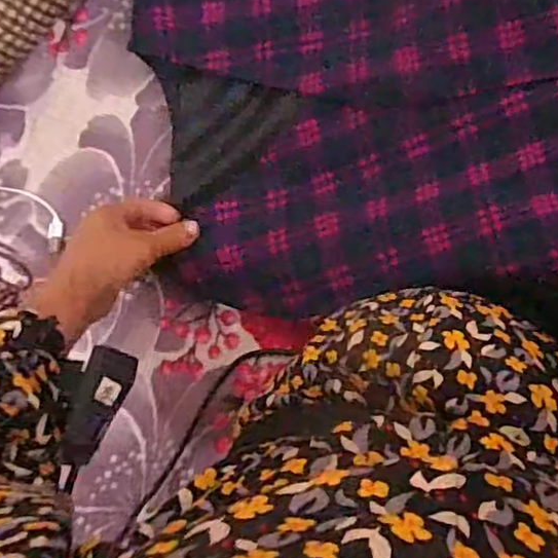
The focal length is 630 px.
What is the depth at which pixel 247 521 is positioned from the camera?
0.21m

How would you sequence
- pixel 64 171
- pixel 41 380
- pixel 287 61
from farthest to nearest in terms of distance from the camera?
pixel 64 171 → pixel 287 61 → pixel 41 380

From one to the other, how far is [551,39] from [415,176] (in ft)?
0.49

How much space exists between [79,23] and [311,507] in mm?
573

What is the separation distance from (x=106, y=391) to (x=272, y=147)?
0.24 metres

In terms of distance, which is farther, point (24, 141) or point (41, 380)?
point (24, 141)

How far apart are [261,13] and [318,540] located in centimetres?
48.8

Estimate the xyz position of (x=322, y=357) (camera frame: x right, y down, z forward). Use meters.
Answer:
(0.030, 0.044, 0.380)

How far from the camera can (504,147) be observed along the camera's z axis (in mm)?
461

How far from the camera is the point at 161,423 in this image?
23.84 inches

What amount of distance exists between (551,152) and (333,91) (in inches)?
7.63

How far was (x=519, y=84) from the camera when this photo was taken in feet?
1.50

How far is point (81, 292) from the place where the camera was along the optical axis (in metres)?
0.48

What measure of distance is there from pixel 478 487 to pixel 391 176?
1.090 ft

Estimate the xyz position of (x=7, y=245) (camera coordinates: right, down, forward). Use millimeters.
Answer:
(-245, -38, 681)

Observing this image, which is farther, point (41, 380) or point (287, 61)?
point (287, 61)

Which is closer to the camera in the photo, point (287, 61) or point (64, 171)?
point (287, 61)

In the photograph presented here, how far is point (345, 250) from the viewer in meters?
0.51

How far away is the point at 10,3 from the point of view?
1.966 feet

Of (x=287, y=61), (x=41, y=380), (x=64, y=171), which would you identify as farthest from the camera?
(x=64, y=171)

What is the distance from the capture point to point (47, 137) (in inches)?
26.25

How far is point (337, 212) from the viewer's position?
51.8 centimetres

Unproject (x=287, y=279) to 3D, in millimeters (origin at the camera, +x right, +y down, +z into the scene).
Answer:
(14, -2, 529)
